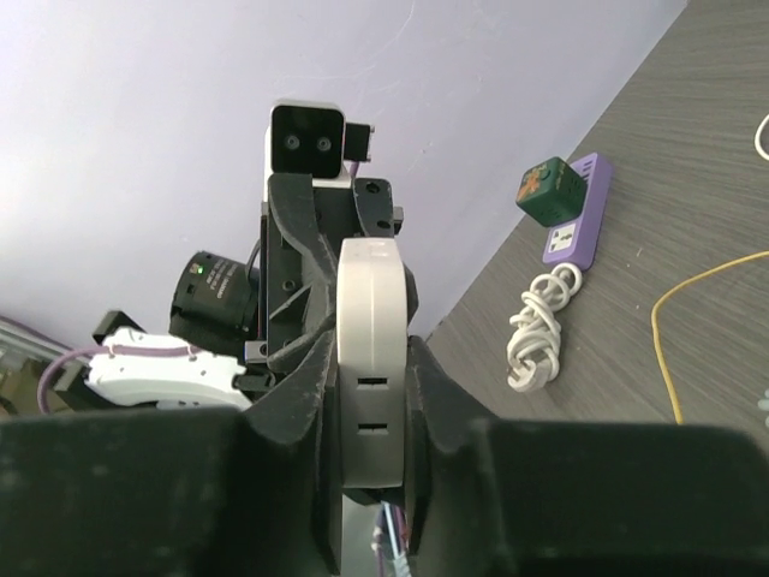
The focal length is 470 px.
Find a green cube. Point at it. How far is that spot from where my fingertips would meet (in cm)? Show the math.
Where the fingertips would meet: at (377, 345), depth ≈ 14.9 cm
Green cube: at (550, 192), depth ≈ 53.2 cm
Forward = object depth − fingertip depth = 53.2 − 14.9 = 38.3 cm
Right of the fingertips ≈ 18.9 cm
Down from the fingertips ≈ -12.6 cm
Distance = √(forward² + right² + down²) = √(38.3² + 18.9² + (-12.6)²) = 44.5 cm
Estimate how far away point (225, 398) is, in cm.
39.1
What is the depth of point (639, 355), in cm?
42.9
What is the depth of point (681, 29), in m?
0.609
